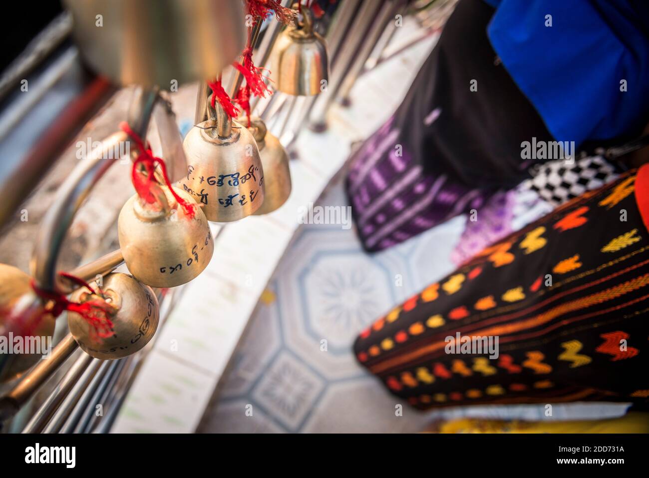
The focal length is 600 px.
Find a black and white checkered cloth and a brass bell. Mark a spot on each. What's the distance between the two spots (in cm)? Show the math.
Black and white checkered cloth: pixel (570, 178), depth ≈ 108.7 cm
Brass bell: pixel (224, 172), depth ≈ 44.8 cm
Gap across the image ≈ 52.8 cm
Depth gap = 108.7 - 44.8 = 63.9 cm
Straight-line distance = √(gap across the image² + depth gap²) = √(52.8² + 63.9²) = 82.9 cm
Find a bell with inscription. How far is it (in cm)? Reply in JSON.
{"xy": [162, 227], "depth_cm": 40.3}
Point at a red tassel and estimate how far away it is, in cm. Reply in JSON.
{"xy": [149, 176], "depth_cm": 38.3}
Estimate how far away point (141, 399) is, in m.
0.988
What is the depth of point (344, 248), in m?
1.492
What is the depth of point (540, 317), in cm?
88.4
